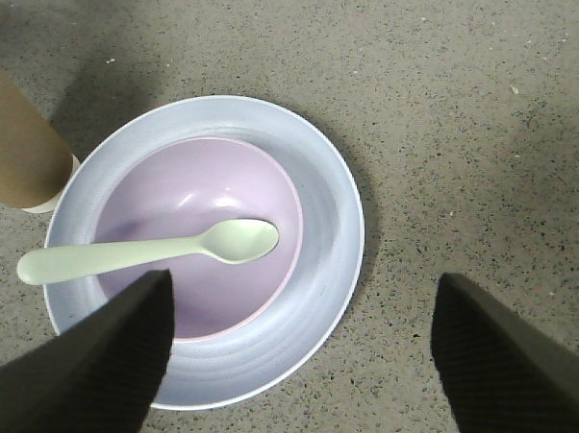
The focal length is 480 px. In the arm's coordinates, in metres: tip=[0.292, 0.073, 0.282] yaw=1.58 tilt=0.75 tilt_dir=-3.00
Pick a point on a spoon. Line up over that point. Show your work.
Spoon: pixel (240, 240)
Spot straight below the gripper: (340, 346)
Error right in the image ≈ -0.067 m
Error up in the image ≈ 0.070 m
Image right, in the arm's axes = (cos(yaw), sin(yaw)) = (cos(1.58), sin(1.58)) = (-0.009, 1.000)
Image up, in the arm's axes = (-sin(yaw), cos(yaw)) = (-1.000, -0.009)
Move = error right × image right + error up × image up = -0.067 × (-0.009, 1.000) + 0.070 × (-1.000, -0.009) = (-0.069, -0.068) m
New position = tip + move = (0.292, 0.073) + (-0.069, -0.068) = (0.223, 0.005) m
Length of the move = √((-0.069)² + (-0.068)²) = 0.097 m
Lined up before the move (within 0.02 m)? 0.097 ≥ 0.02, so no
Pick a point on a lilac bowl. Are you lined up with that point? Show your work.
Lilac bowl: pixel (199, 182)
Spot straight below the gripper: (340, 346)
Error right in the image ≈ -0.101 m
Error up in the image ≈ 0.113 m
Image right, in the arm's axes = (cos(yaw), sin(yaw)) = (cos(1.58), sin(1.58)) = (-0.009, 1.000)
Image up, in the arm's axes = (-sin(yaw), cos(yaw)) = (-1.000, -0.009)
Move = error right × image right + error up × image up = -0.101 × (-0.009, 1.000) + 0.113 × (-1.000, -0.009) = (-0.112, -0.102) m
New position = tip + move = (0.292, 0.073) + (-0.112, -0.102) = (0.180, -0.029) m
Length of the move = √((-0.112)² + (-0.102)²) = 0.151 m
Lined up (within 0.02 m)? 0.151 ≥ 0.02, so no
